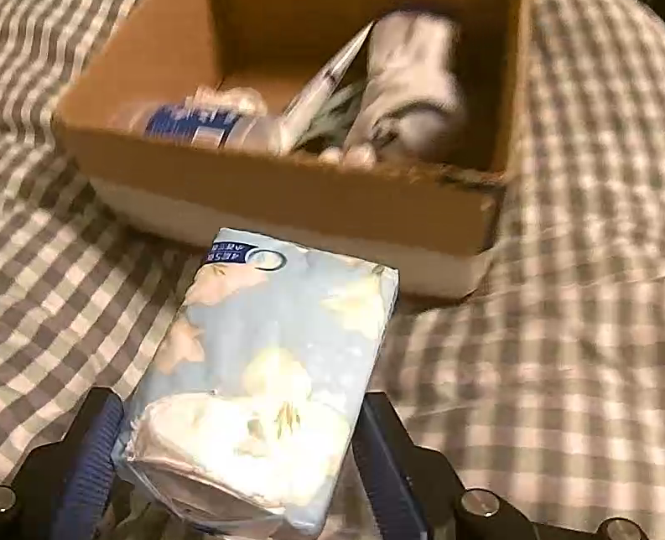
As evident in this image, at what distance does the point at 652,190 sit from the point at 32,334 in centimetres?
33.3

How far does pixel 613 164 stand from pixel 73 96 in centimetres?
29.8

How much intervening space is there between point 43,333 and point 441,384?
0.582ft

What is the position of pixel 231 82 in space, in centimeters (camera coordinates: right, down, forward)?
(-7.2, -13.9, 36.1)

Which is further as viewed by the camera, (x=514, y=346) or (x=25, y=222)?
(x=25, y=222)

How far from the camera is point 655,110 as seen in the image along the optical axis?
0.887ft

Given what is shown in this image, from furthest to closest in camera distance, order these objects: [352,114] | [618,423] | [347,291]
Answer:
[352,114] > [618,423] > [347,291]

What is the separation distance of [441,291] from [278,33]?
221 millimetres

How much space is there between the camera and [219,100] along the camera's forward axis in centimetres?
28.0

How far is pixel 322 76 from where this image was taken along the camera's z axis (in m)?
0.300

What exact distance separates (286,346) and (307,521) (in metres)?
0.034

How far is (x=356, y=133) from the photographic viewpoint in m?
0.252

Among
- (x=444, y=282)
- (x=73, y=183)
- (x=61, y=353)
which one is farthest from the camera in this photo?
(x=73, y=183)

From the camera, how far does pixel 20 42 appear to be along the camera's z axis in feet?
1.066

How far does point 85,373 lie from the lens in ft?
0.682

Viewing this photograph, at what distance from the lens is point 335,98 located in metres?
0.321

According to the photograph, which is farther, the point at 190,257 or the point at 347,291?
the point at 190,257

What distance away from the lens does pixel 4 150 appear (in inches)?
11.18

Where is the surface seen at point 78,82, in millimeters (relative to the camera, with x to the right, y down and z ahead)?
(-124, -96, 225)

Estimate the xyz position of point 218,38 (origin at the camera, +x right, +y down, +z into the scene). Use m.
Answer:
(-0.078, -0.169, 0.343)

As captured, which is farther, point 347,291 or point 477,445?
point 477,445

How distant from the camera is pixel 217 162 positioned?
7.92 inches

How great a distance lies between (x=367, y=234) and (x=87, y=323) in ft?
0.467
